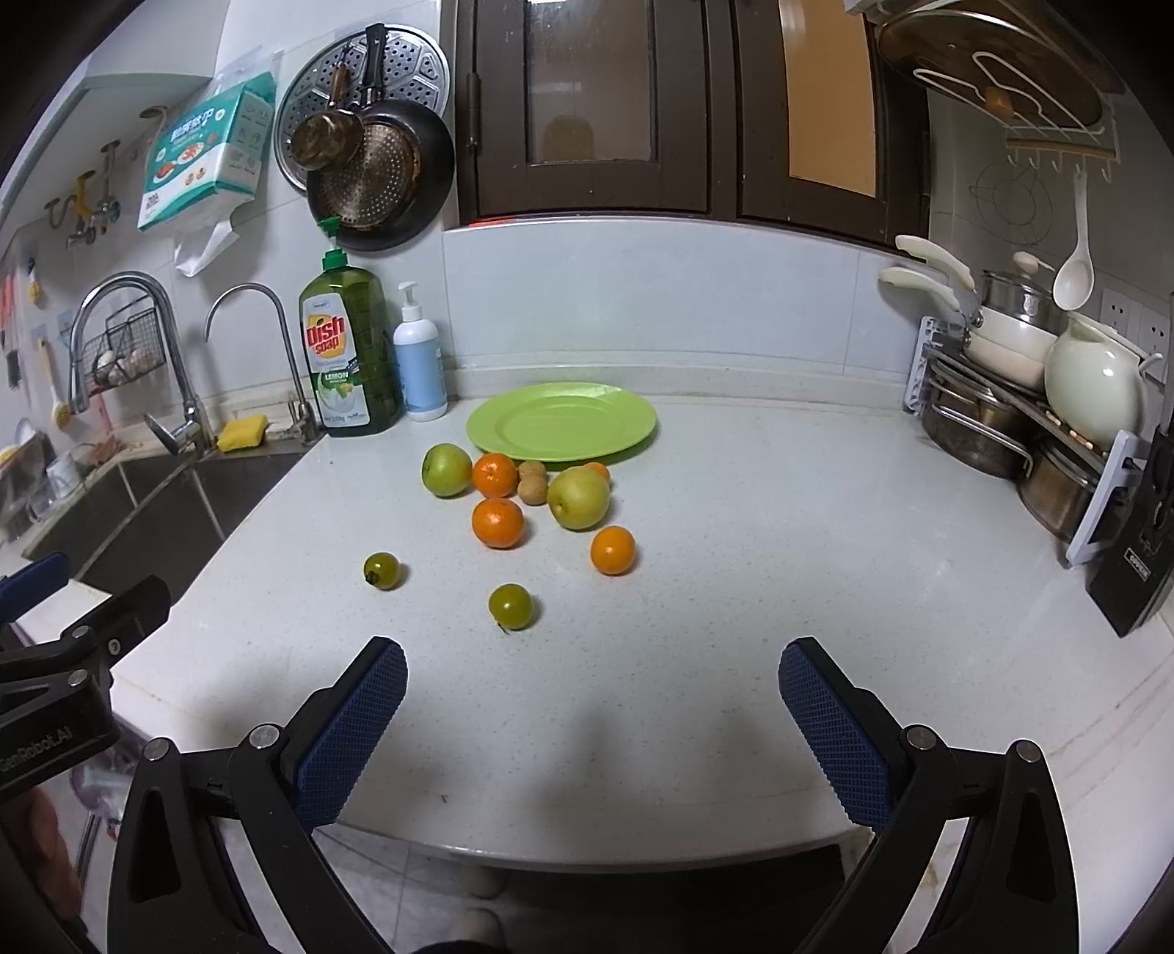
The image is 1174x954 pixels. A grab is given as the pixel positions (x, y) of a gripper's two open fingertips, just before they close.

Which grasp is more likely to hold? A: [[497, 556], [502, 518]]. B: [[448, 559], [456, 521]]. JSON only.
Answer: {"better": "A", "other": "misses"}

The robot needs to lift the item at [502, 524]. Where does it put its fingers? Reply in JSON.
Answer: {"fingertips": [[459, 558], [541, 517]]}

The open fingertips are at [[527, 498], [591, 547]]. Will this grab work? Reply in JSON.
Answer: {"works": false, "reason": "slips"}

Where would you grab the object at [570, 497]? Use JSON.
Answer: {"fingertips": [[534, 508], [623, 511]]}

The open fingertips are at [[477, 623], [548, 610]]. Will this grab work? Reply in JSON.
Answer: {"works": true}

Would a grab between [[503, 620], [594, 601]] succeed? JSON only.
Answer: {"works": false, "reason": "finger_hits_object"}

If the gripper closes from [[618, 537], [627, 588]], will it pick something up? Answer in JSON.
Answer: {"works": true}

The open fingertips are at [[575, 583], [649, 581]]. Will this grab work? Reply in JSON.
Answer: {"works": false, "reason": "slips"}

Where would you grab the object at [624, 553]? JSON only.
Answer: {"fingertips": [[577, 561], [648, 562]]}

